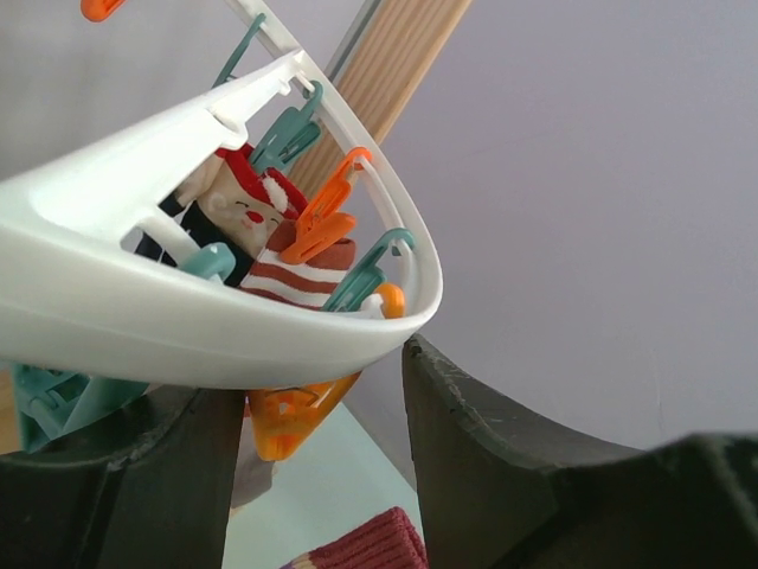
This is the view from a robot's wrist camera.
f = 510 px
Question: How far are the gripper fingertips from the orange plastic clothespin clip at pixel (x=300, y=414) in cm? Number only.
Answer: 2.3

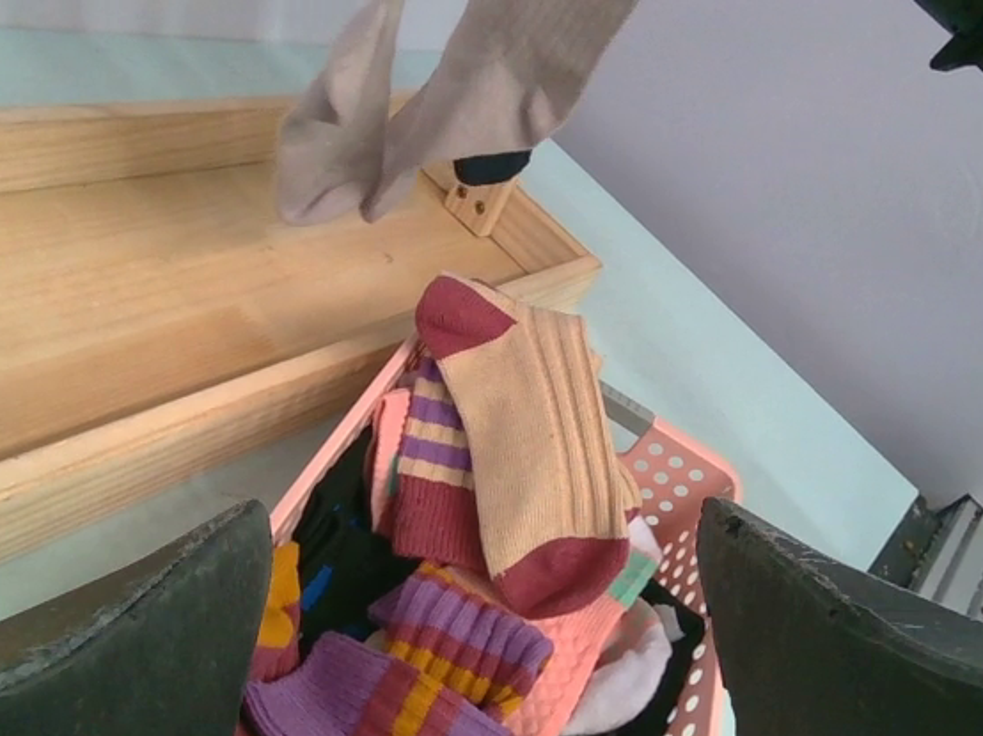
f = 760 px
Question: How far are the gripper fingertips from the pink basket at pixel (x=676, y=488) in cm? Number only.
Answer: 34.1

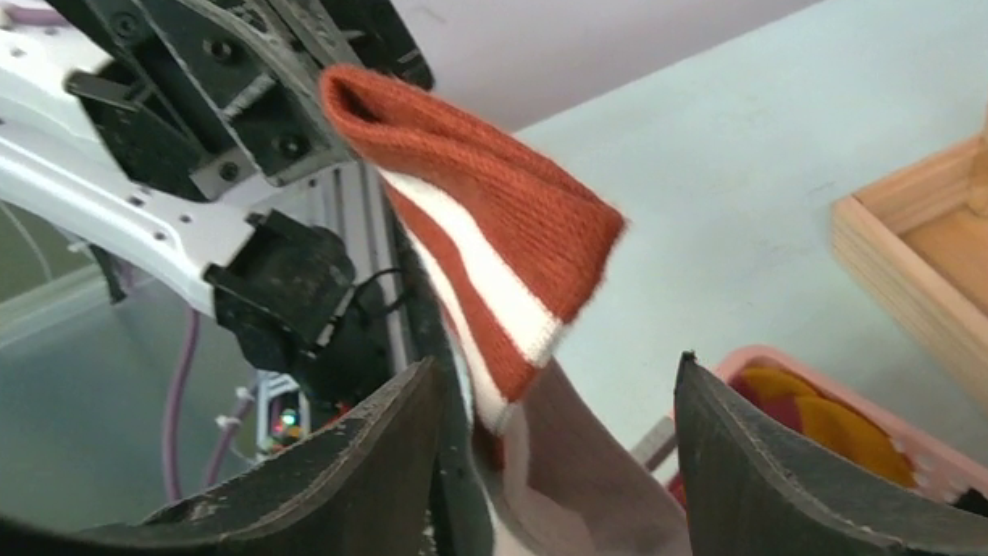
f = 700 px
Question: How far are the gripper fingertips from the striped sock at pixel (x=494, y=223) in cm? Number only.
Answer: 4.4

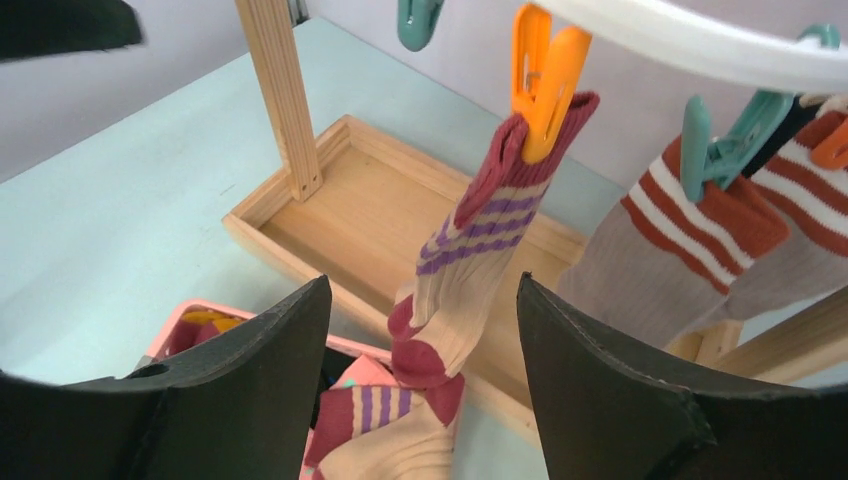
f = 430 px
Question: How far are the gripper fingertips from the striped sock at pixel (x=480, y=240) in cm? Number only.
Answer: 7.9

